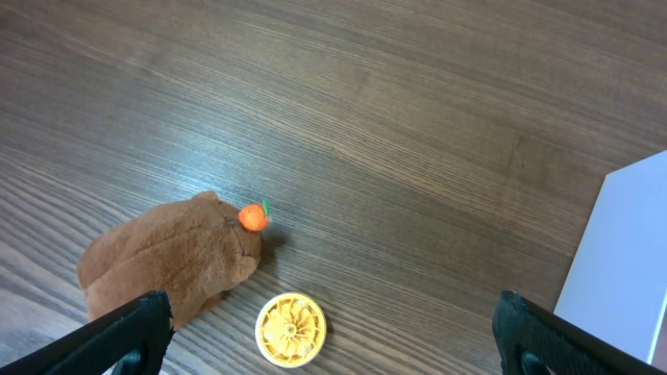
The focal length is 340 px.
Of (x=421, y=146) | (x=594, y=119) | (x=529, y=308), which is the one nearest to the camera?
(x=529, y=308)

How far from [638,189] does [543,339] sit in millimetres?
272

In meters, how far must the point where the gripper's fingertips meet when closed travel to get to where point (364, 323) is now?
0.193

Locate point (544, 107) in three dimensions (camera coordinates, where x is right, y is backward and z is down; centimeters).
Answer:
(22.0, -35.0, -8.4)

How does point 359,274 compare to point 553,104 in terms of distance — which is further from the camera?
point 553,104

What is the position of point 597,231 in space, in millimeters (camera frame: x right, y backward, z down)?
(226, -287, 37)

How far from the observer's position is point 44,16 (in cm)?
34.7

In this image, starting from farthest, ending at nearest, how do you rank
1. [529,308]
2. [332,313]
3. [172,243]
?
1. [332,313]
2. [172,243]
3. [529,308]

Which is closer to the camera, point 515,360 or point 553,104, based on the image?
point 515,360

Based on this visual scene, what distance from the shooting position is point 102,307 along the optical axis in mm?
191

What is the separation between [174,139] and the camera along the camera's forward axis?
31.2cm

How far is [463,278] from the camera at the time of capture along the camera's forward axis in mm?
288

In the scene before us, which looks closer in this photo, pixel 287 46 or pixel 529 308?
pixel 529 308

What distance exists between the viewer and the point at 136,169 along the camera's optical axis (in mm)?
300

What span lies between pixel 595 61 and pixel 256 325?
0.444 metres

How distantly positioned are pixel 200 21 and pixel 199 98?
96 mm

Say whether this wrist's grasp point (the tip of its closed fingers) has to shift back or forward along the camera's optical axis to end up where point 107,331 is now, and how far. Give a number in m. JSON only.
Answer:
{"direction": "back", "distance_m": 0.026}

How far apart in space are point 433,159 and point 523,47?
18.4cm

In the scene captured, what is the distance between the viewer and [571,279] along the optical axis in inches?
11.23

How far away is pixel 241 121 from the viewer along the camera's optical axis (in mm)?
322

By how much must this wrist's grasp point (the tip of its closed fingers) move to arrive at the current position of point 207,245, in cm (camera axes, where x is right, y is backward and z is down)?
(-8.0, -12.2, 0.3)

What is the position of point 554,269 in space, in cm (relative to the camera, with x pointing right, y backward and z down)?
(19.5, -29.6, 7.1)

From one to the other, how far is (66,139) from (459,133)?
36.9 cm

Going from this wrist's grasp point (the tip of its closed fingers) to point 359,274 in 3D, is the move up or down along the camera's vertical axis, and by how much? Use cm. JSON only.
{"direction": "down", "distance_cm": 3.8}

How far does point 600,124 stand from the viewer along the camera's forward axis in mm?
348

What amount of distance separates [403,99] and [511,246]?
0.172m

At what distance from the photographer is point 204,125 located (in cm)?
31.8
